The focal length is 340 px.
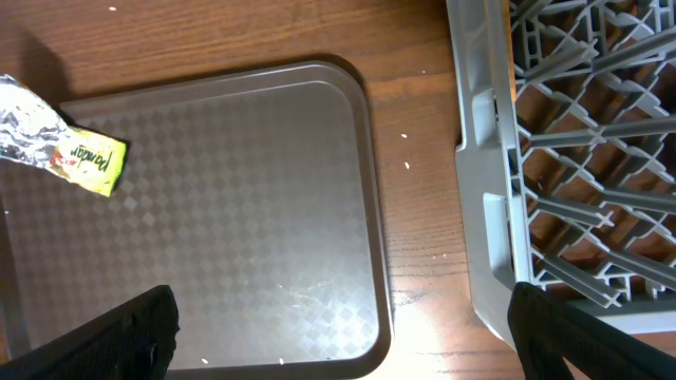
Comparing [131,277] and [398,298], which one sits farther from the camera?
[131,277]

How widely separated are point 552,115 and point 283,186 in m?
0.246

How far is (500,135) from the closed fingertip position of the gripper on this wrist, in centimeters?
16.7

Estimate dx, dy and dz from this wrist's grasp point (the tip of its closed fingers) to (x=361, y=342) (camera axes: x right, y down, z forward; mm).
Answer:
(26, 114, 236)

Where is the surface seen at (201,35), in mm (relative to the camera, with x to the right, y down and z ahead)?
(-128, -147, 327)

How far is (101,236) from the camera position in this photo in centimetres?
35.4

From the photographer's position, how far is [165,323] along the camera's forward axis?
0.294 ft

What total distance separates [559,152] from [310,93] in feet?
0.734

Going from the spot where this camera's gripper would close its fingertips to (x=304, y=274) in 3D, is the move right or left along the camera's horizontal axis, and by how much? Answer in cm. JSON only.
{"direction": "left", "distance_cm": 2.9}

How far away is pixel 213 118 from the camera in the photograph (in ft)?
1.084

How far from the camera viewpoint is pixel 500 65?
0.671 ft

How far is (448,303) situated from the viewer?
0.322 meters

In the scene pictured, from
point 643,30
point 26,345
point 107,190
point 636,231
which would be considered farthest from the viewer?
point 26,345

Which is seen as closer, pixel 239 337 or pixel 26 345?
pixel 239 337

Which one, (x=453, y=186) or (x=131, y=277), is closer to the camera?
(x=453, y=186)

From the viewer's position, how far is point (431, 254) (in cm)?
32.0

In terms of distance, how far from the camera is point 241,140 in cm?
32.9

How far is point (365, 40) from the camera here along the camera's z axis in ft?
1.019

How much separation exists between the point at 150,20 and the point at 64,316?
0.324 m

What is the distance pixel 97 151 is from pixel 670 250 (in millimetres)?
530

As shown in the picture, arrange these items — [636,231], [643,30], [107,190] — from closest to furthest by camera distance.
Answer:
[643,30]
[636,231]
[107,190]

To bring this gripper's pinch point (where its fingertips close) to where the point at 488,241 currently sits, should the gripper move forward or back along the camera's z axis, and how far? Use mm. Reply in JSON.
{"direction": "forward", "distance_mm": 161}

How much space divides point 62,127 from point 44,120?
0.018m

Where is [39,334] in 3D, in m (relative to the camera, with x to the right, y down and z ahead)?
(-0.322, 0.159, 0.371)

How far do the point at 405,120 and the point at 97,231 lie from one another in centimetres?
33.1

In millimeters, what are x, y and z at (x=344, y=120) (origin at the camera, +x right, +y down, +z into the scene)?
(9, -63, 317)

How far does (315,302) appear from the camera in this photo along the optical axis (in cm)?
33.3
